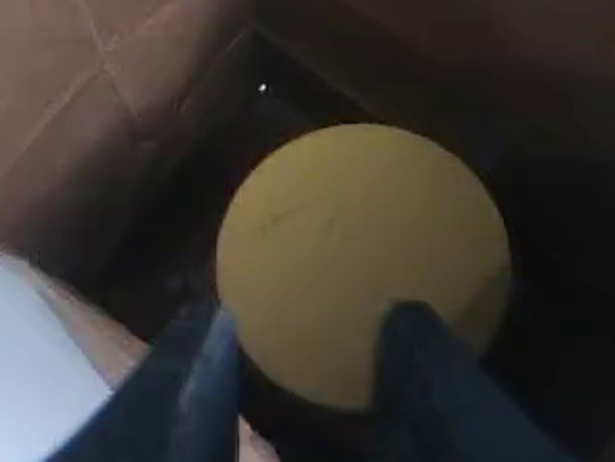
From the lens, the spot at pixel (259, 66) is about 47.9 centimeters away.
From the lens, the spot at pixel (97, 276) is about 46.3 centimeters away.
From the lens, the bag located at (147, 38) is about 36.2 centimeters away.
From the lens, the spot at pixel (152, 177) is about 45.4 centimeters away.
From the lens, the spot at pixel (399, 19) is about 36.3 centimeters away.
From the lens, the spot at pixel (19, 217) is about 35.6 centimeters away.
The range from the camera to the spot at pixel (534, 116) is 35.1 centimeters.
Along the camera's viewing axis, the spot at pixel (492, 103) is 36.4 centimeters out.
